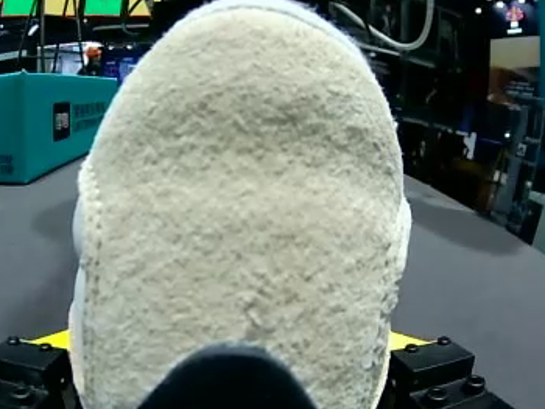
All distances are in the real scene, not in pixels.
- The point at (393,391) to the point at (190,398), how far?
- around 2.1 inches
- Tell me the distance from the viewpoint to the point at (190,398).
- around 1.8 inches
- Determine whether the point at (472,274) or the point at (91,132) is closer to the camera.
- the point at (472,274)
